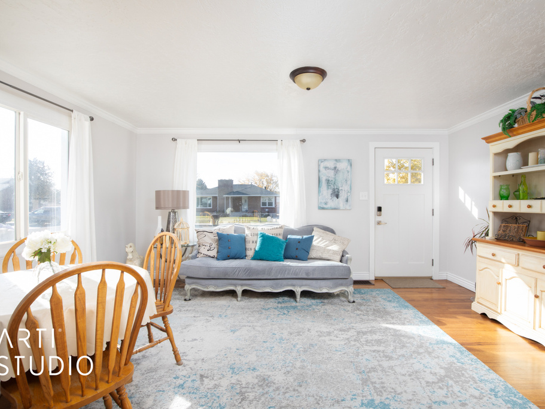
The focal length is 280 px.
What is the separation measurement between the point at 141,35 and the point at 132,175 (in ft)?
9.77

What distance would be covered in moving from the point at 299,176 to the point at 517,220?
9.18 ft

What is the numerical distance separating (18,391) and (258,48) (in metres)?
2.41

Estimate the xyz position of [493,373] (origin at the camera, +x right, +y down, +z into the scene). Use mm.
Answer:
(1622, 1243, 1976)

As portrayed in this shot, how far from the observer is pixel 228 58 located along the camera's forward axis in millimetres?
2311

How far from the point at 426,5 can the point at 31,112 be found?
350 centimetres

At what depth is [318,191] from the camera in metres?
4.53

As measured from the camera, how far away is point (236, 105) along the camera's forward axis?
345 cm

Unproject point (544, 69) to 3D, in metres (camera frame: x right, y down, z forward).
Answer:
(2.42, -1.20, 2.38)

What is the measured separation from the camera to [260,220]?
15.3 feet

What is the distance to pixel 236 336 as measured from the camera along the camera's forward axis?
2.59 m

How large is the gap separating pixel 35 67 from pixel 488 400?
4376 mm

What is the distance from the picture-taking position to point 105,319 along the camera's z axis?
135 centimetres

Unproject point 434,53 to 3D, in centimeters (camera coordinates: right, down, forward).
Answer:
(129, -120, 216)

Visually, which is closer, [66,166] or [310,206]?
[66,166]

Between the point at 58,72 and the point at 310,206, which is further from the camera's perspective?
the point at 310,206

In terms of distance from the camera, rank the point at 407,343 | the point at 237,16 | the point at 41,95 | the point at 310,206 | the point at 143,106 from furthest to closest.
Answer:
the point at 310,206, the point at 143,106, the point at 41,95, the point at 407,343, the point at 237,16

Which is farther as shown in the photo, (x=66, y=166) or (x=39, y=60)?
(x=66, y=166)

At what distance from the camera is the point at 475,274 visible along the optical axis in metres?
3.77

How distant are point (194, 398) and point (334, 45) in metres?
2.64

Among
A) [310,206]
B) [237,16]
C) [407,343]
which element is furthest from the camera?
[310,206]

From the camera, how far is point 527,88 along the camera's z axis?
111 inches

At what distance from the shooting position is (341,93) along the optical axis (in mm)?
3015
